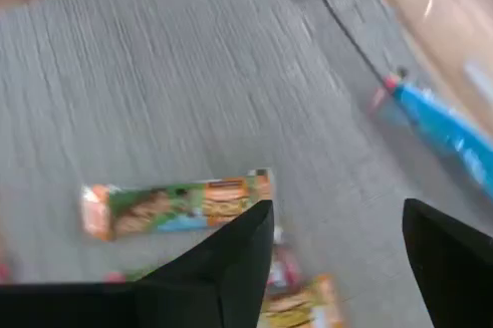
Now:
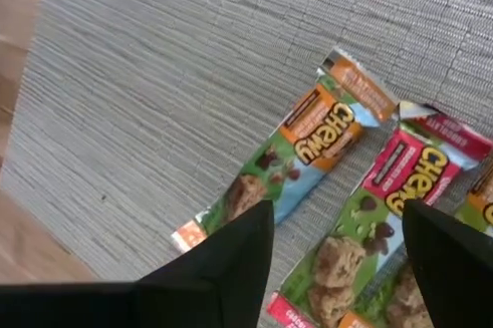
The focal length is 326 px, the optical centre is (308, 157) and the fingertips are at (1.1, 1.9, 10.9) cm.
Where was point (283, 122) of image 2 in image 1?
[209, 182]
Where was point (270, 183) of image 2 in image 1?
[174, 208]
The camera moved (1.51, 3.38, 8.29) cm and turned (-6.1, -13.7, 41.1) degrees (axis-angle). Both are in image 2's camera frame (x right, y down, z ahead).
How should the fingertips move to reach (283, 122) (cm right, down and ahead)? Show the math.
In image 1: (209, 182)
Lens distortion: small
Corrected for the turn = (209, 182) rotated by (6.1, 13.7, -41.1) degrees = (311, 180)
Parallax in y = 180 − 122 = 58 px
Pixels from centre = 180 − 157 = 23 px
Depth = (focal length × move down − pixels from centre × move ahead) / parallax = (326 × 3.38 − 23 × 8.29) / 58 = (1101.88 − 190.67) / 58 = 911.21 / 58 = 15.7 cm
Right of the camera = (x − centre x) × depth / focal length = (283 − 308) × 15.7 / 326 = -1.2 cm
Down from the camera = (y − centre y) × depth / focal length = (122 − 157) × 15.7 / 326 = -1.7 cm
Offset = (right, down, depth) − fingertips = (-1.2, -1.7, 15.7) − (1.1, 1.9, 10.9) = (-2.3, -3.6, 4.8) cm
If I closed now, would that point be between the fingertips? no
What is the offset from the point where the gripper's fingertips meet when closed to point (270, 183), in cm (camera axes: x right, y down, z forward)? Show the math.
In image 1: (174, 208)
Lens distortion: small
Corrected for the turn = (174, 208) rotated by (6.1, 13.7, -41.1) degrees = (303, 218)
Parallax in y = 218 − 183 = 35 px
Pixels from centre = 218 − 157 = 61 px
Depth = (focal length × move down − pixels from centre × move ahead) / parallax = (326 × 3.38 − 61 × 8.29) / 35 = (1101.88 − 505.69) / 35 = 596.19 / 35 = 17.0 cm
Right of the camera = (x − centre x) × depth / focal length = (270 − 308) × 17.0 / 326 = -2.0 cm
Down from the camera = (y − centre y) × depth / focal length = (183 − 157) × 17.0 / 326 = 1.4 cm
Offset = (right, down, depth) − fingertips = (-2.0, 1.4, 17.0) − (1.1, 1.9, 10.9) = (-3.1, -0.5, 6.1) cm
If I closed now, would that point be between the fingertips? no
